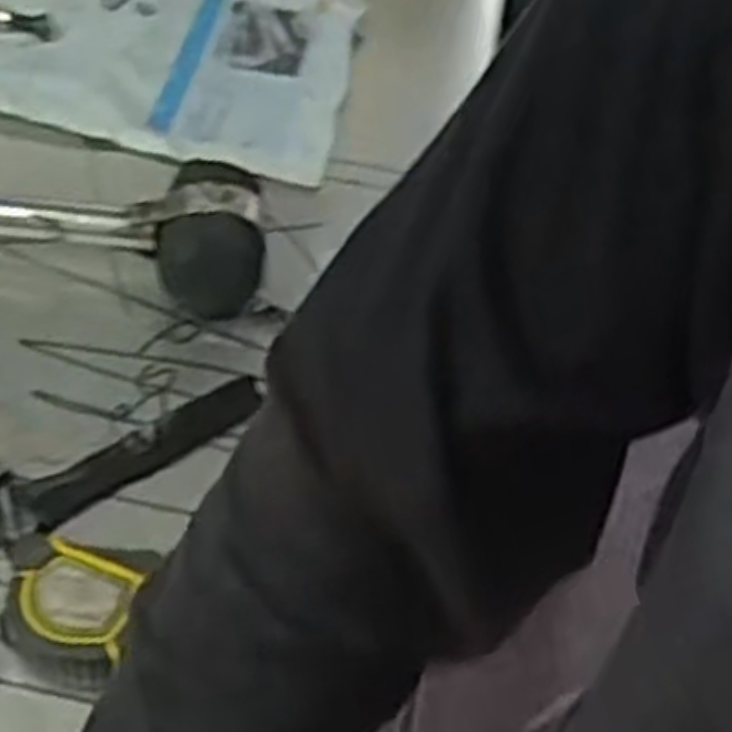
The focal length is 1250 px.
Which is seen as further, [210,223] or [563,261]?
[210,223]

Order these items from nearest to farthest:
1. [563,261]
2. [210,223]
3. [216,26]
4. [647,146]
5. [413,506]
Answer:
1. [647,146]
2. [563,261]
3. [413,506]
4. [210,223]
5. [216,26]

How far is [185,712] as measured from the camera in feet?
1.332

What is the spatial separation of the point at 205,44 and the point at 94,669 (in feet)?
1.638

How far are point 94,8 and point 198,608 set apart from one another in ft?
1.973

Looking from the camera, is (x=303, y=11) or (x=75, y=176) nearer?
(x=75, y=176)

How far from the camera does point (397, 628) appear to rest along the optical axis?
1.364 feet

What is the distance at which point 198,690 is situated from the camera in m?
0.406

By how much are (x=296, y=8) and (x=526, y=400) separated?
0.635 m

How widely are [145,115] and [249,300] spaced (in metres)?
0.194

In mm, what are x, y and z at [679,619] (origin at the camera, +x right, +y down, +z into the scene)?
(73, 60, 295)

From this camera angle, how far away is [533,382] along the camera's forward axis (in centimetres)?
35.2

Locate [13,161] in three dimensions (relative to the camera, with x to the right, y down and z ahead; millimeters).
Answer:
(-228, -132, 802)

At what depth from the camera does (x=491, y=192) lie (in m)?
0.326

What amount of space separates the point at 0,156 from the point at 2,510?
280 mm

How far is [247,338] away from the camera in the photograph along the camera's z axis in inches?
28.40

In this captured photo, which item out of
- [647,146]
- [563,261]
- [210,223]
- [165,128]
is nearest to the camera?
[647,146]

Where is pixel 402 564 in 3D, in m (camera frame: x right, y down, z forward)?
(0.012, 0.066, 0.410)

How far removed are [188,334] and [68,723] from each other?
0.800ft

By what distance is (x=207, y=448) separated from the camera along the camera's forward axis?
26.35 inches

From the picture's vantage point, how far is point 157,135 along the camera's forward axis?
808mm

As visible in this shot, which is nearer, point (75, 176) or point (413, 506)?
point (413, 506)

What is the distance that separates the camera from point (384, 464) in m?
0.396
